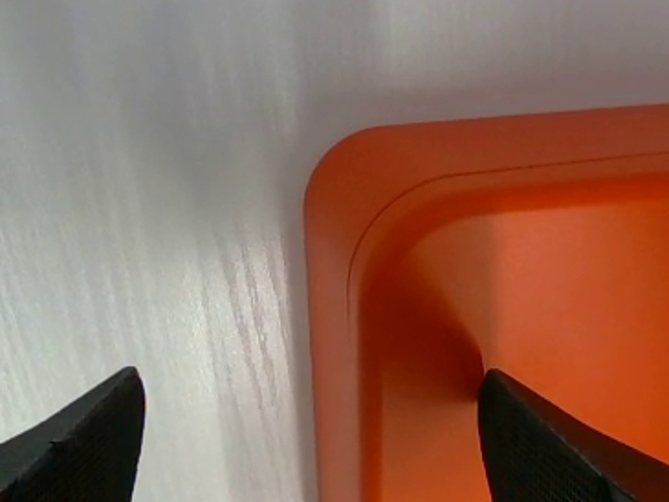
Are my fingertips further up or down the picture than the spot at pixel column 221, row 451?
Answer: Up
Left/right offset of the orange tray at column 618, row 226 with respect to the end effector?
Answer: Right 0.061 metres
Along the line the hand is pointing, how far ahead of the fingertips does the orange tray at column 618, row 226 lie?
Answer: About 0.020 metres
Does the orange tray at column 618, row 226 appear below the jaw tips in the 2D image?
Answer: No
